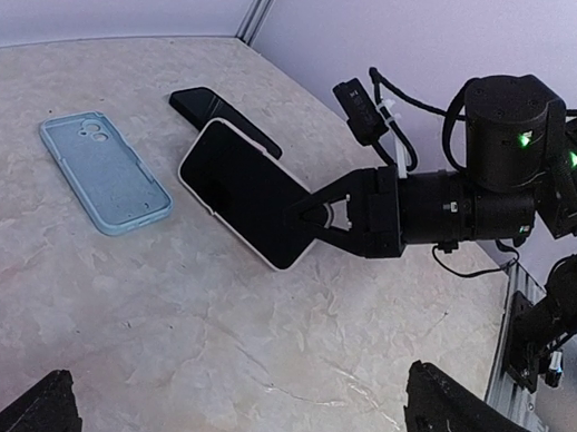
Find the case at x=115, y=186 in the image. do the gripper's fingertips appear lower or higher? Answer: lower
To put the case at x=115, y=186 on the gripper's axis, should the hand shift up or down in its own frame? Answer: down
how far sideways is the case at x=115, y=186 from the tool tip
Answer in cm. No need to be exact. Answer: left: 11 cm
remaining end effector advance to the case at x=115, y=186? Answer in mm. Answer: approx. 253 mm
